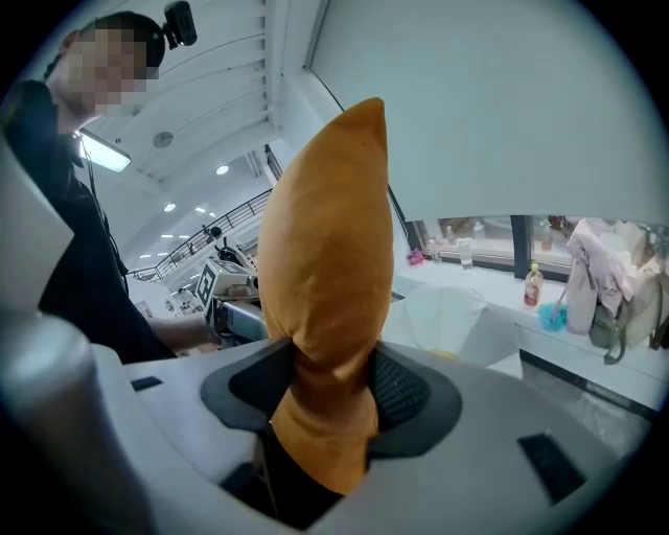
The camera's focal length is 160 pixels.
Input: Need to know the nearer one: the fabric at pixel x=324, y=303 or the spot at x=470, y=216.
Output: It looks like the fabric at pixel x=324, y=303 is nearer.
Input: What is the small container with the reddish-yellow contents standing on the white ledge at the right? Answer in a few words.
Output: A bottle
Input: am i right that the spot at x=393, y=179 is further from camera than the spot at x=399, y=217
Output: no
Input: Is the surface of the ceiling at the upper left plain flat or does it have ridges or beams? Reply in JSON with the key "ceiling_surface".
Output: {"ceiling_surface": "ridges or beams"}
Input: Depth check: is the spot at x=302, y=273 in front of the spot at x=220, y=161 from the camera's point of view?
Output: yes
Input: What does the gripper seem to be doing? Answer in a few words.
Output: Holding up a soft item
